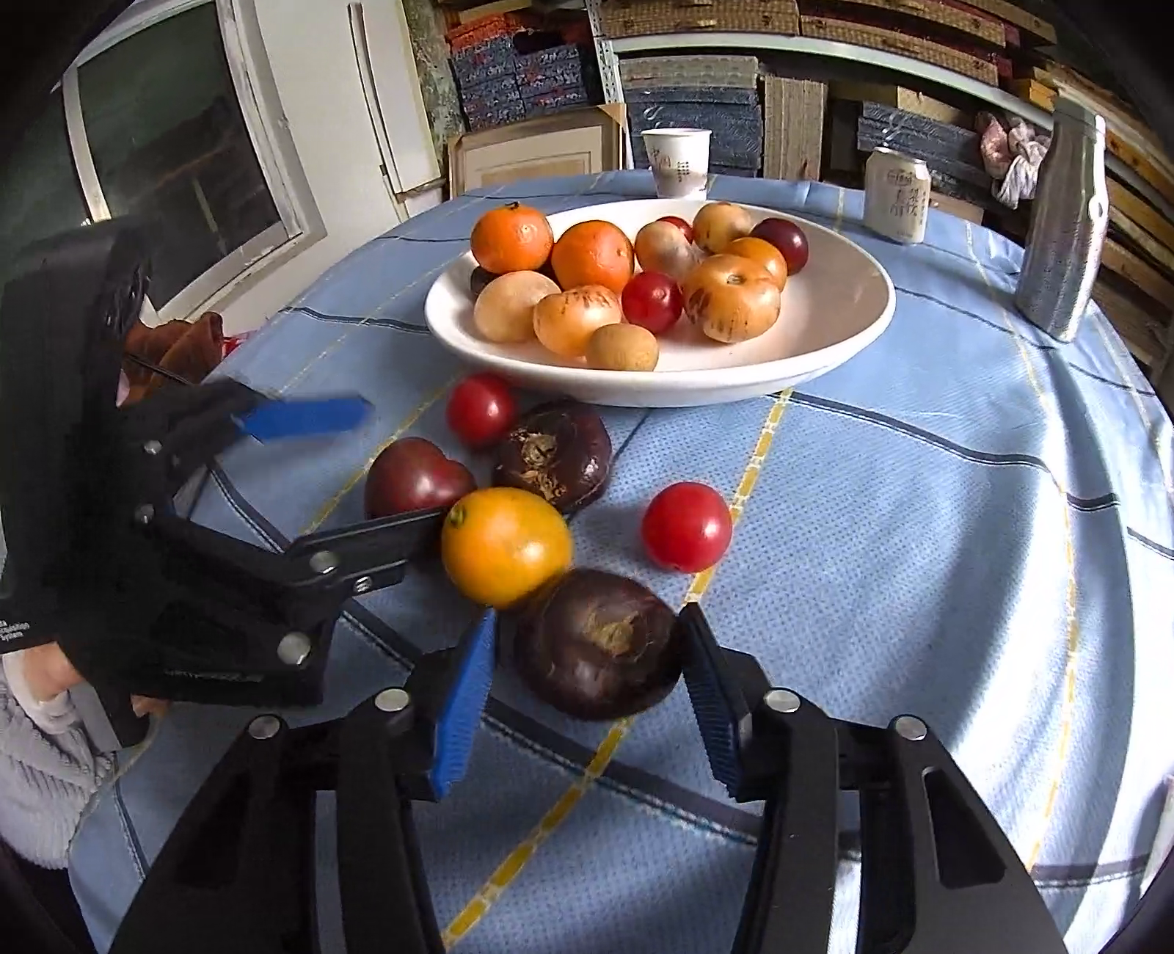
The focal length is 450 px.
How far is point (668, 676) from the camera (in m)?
0.105
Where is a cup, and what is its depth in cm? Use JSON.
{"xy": [679, 153], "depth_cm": 34.5}
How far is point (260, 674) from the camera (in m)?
0.079
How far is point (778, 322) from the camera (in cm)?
21.2
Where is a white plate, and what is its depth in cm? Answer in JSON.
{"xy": [837, 306], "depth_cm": 20.2}
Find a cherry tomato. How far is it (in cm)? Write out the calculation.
Location: (687, 528)
Edge pixels: (643, 518), (731, 534)
Apparent size = √((731 − 643)² + (534 − 518)²) = 89 px
Real size ≈ 2.6 cm
Depth = focal length × real size ÷ apparent size = 450 × 2.6 ÷ 89 = 13.1 cm
